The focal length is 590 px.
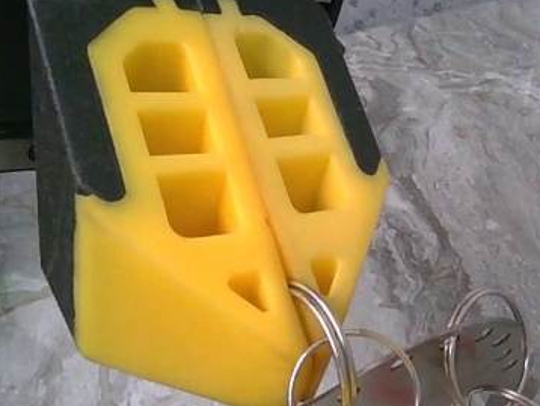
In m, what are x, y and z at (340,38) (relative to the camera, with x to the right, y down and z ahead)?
(0.085, -0.194, 0.704)

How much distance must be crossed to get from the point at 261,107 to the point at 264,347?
40 millimetres

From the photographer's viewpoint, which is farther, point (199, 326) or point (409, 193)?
point (409, 193)

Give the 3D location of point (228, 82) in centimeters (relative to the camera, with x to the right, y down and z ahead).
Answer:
(-0.6, -1.9, 9.7)

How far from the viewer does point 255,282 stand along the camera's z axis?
0.084m

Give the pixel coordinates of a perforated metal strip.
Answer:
(423,366)

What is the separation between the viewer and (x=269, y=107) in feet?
0.326

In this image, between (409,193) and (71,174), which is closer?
(71,174)

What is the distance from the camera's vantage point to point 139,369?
0.093 meters

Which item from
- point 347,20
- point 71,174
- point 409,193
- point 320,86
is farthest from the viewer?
point 347,20

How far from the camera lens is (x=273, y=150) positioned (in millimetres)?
94

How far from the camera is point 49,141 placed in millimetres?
93

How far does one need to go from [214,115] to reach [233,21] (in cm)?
2.0

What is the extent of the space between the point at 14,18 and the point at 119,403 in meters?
0.298

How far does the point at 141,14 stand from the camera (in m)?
0.097

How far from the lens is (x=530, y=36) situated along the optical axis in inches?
25.72

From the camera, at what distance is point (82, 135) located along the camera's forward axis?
0.275 ft

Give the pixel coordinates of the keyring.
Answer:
(296, 400)

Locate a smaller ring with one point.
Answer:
(338,337)

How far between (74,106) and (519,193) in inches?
17.04
